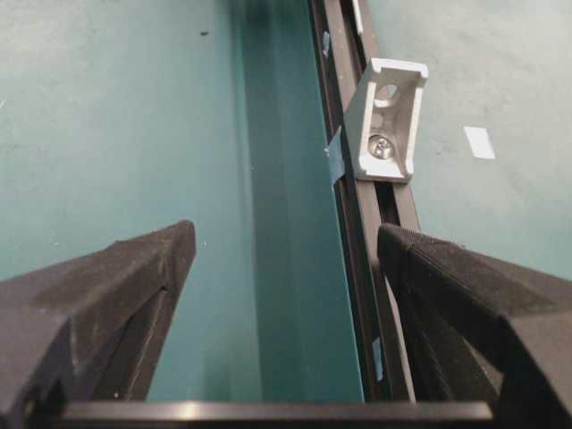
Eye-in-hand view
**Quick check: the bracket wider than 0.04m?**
No.

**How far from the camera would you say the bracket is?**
0.193m.

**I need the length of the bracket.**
0.038m.

